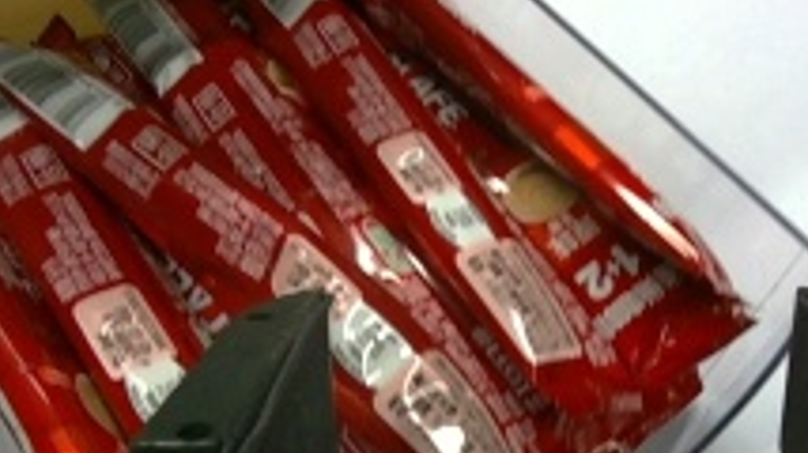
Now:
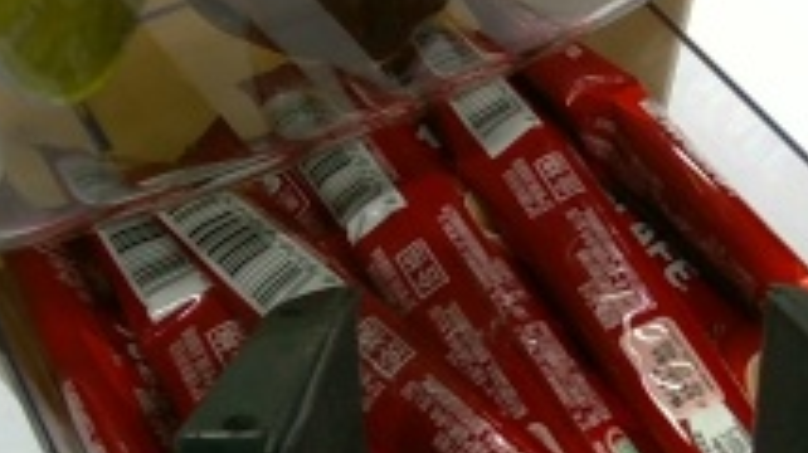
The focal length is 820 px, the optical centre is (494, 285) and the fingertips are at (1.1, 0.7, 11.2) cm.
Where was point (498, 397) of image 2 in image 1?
[269, 194]
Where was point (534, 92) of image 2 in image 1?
out of view
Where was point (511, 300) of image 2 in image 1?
[289, 126]
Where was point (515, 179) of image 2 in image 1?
[302, 39]
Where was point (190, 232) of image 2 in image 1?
[5, 74]
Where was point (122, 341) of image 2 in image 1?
out of view
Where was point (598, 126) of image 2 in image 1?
out of view
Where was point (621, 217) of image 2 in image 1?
[402, 75]
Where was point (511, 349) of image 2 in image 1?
[285, 162]
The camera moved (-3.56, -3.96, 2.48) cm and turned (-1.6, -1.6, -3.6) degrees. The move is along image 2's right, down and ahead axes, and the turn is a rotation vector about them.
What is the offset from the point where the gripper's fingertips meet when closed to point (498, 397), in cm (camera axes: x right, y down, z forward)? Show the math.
Match in image 1: (269, 194)
Lens distortion: small
Corrected for the turn = (269, 194) rotated by (1.6, 1.6, 3.6) degrees = (299, 158)
Parallax in y = 158 − 397 = -239 px
Pixels from centre = 158 − 285 = -127 px
Depth = (focal length × move down − pixels from centre × move ahead) ÷ parallax = (820 × (-3.96) − (-127) × 2.48) ÷ (-239) = (-3247.2 − (-314.96)) ÷ (-239) = -2932.24 ÷ (-239) = 12.3 cm
Right of the camera = (x − centre x) × depth ÷ focal length = (498 − 494) × 12.3 ÷ 820 = 0.1 cm
Down from the camera = (y − centre y) × depth ÷ focal length = (397 − 285) × 12.3 ÷ 820 = 1.7 cm
From the fingertips = (right, down, depth) − fingertips = (0.1, 1.7, 12.3) − (1.1, 0.7, 11.2) = (-1.0, 1.0, 1.1) cm
Would closing now pinch that exact spot? maybe
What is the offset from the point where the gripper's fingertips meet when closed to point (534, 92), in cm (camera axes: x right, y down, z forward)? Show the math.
Match in image 1: out of view, so can't triangulate
Estimated depth ≈ 15.5 cm
Right of the camera = (x − centre x) × depth ÷ focal length = (534 − 494) × 15.5 ÷ 820 = 0.8 cm
Down from the camera = (y − centre y) × depth ÷ focal length = (92 − 285) × 15.5 ÷ 820 = -3.6 cm
From the fingertips = (right, down, depth) − fingertips = (0.8, -3.6, 15.5) − (1.1, 0.7, 11.2) = (-0.3, -4.3, 4.3) cm
Would closing now pinch that exact spot? no
